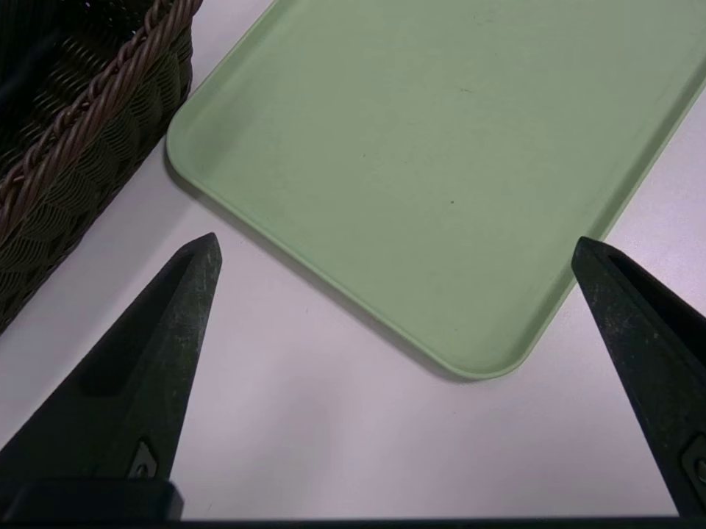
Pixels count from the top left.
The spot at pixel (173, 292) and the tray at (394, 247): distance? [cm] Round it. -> 21 cm
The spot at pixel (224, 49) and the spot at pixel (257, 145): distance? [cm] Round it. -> 8 cm
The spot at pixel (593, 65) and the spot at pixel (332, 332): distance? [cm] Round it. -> 25 cm
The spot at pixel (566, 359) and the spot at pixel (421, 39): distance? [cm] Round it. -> 23 cm
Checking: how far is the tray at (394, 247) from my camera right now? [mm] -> 296 mm
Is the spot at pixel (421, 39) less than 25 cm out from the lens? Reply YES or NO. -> NO
